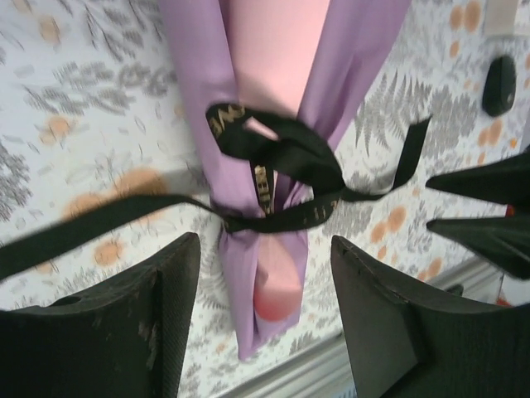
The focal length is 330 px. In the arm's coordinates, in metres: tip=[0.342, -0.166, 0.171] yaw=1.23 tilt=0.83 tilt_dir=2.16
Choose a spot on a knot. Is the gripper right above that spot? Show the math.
Knot: pixel (281, 166)
Going straight down, the gripper lands at: (166, 184)
Error right in the image ≈ 0.080 m
Error up in the image ≈ 0.016 m
Image right, in the arm's axes = (cos(yaw), sin(yaw)) = (cos(1.23), sin(1.23)) = (0.334, 0.942)
Image up, in the arm's axes = (-sin(yaw), cos(yaw)) = (-0.942, 0.334)
Move = error right · image right + error up · image up = 0.080 · (0.334, 0.942) + 0.016 · (-0.942, 0.334) = (0.012, 0.081) m
Target = tip + move = (0.342, -0.166) + (0.012, 0.081) = (0.354, -0.085) m
Distance to move = √(0.012² + 0.081²) = 0.082 m
Lined up (within 0.02 m)? 0.082 ≥ 0.02, so no
